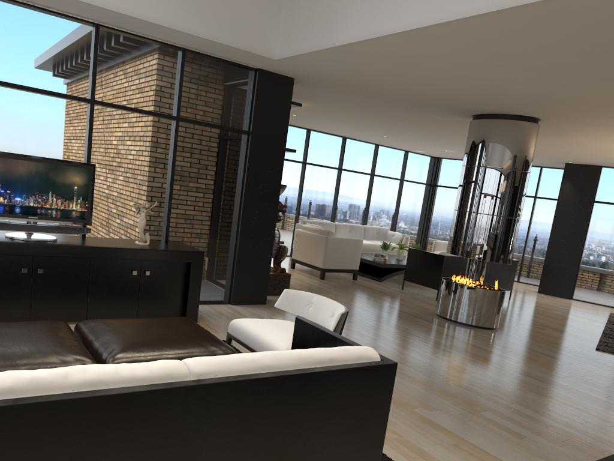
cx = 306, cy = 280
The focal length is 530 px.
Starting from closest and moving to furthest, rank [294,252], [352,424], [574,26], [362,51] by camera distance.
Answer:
1. [352,424]
2. [574,26]
3. [362,51]
4. [294,252]

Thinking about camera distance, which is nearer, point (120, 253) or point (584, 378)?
point (120, 253)

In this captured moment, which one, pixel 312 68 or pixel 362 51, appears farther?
pixel 312 68

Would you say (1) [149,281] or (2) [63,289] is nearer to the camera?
(2) [63,289]

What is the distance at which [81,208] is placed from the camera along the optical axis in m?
4.82

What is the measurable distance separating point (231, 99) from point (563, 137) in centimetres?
497

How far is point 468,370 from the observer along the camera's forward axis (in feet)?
16.7

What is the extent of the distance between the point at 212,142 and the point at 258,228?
3.69 feet

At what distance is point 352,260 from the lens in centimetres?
943

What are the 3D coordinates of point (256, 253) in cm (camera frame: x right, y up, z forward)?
(-61, 34, 642)

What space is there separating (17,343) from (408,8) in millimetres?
3456

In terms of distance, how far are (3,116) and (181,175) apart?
1.73 meters

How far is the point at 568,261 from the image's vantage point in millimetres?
10917

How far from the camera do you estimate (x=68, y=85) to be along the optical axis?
4.98 metres

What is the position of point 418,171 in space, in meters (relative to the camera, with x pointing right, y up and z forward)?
(2.80, 2.76, 13.32)

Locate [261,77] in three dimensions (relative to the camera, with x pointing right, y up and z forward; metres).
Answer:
(-0.52, 2.30, 5.96)

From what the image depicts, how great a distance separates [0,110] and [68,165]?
800 millimetres

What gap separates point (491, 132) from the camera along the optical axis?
22.0 feet

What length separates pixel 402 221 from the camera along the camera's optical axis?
13.4m

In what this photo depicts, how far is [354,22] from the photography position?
4.41 meters

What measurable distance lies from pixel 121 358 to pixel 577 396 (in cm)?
397

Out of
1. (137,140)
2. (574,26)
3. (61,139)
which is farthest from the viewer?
(137,140)

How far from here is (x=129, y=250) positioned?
4.85m
